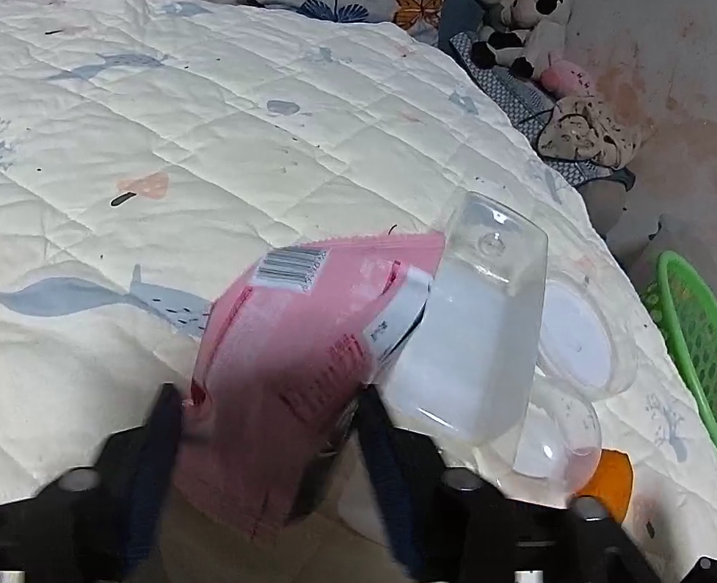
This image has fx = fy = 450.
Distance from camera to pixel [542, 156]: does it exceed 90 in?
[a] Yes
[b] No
b
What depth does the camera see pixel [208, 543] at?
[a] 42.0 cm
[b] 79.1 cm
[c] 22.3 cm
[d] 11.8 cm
d
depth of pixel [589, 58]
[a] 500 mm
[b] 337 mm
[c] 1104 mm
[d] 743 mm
c
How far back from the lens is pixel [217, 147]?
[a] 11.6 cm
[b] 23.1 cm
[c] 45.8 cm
b
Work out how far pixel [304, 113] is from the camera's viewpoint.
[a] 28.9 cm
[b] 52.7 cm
a
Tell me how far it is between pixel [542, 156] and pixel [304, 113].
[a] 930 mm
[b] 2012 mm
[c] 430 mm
a
